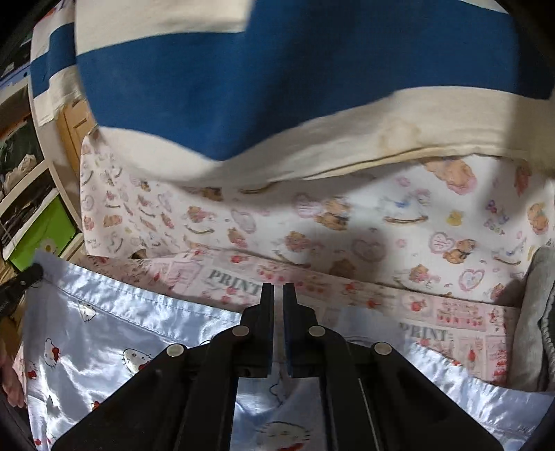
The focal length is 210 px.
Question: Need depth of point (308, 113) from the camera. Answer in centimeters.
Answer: 7.7

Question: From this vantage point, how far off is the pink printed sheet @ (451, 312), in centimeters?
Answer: 14.0

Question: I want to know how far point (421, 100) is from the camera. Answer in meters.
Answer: 0.079

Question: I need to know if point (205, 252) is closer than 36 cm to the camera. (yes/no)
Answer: yes

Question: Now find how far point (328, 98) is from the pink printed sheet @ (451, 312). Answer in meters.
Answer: 0.203

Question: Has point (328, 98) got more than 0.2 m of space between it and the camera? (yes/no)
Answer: no

